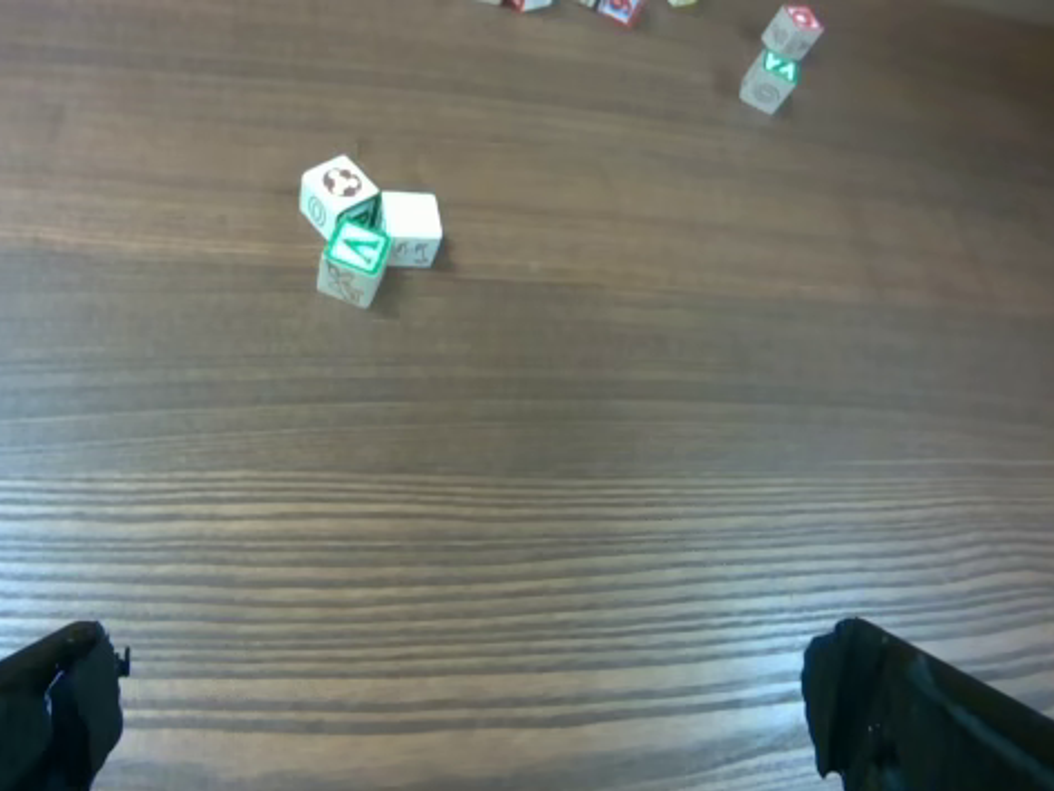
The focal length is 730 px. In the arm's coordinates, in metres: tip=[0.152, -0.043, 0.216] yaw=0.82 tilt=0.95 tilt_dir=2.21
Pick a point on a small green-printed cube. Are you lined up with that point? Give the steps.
Small green-printed cube: at (360, 246)
Spot straight below the gripper: (323, 736)
Offset right in the picture ≈ -0.007 m, after correcting for the viewing angle (in raw pixels, the point is right of the landing spot)
Offset up in the picture ≈ 0.227 m
Picture right, in the arm's axes = (cos(yaw), sin(yaw)) = (cos(0.82), sin(0.82)) = (0.682, 0.731)
Picture up, in the arm's axes = (-sin(yaw), cos(yaw)) = (-0.731, 0.682)
Move = offset right · picture right + offset up · picture up = -0.007 · (0.682, 0.731) + 0.227 · (-0.731, 0.682) = (-0.171, 0.150) m
New position = tip + move = (0.152, -0.043) + (-0.171, 0.150) = (-0.019, 0.107) m
Distance to move = √((-0.171)² + 0.150²) = 0.227 m
Lined up (within 0.02 m)? 0.227 ≥ 0.02, so no
